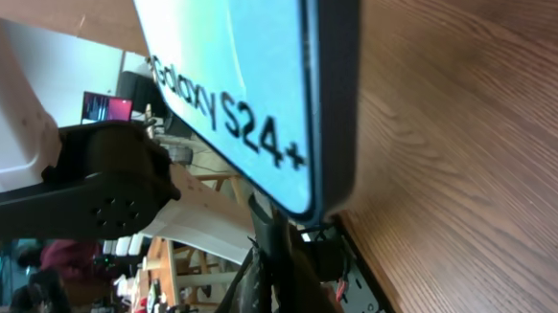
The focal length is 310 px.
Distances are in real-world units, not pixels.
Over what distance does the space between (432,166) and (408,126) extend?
7.1 centimetres

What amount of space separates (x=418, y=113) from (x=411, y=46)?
10.8 cm

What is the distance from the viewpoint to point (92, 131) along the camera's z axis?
0.904 ft

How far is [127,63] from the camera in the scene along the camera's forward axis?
10.965 feet

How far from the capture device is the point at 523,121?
0.325 metres

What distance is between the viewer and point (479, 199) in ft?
1.167

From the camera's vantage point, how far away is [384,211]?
470mm

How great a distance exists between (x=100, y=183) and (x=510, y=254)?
39.7 centimetres

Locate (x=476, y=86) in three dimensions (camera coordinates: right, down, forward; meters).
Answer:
(0.242, -0.086, 0.373)

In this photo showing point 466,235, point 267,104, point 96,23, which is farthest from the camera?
point 96,23

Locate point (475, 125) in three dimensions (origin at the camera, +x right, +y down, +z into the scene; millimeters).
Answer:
(238, -37, 369)

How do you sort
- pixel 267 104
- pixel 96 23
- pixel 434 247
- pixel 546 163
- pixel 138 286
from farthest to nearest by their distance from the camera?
pixel 138 286 → pixel 96 23 → pixel 434 247 → pixel 546 163 → pixel 267 104

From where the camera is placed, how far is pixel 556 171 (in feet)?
0.976

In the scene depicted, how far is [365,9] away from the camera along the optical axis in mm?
557

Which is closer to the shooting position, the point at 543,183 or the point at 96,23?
the point at 543,183

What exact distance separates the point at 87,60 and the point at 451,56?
367.5cm

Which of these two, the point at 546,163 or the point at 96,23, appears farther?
the point at 96,23

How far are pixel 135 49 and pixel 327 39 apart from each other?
2.582 ft

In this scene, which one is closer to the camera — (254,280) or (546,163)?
(254,280)

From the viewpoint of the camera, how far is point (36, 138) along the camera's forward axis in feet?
0.713

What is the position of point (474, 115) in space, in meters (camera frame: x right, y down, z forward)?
(0.239, -0.050, 0.371)

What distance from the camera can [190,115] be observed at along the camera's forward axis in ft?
0.261

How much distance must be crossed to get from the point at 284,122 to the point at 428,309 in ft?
1.468
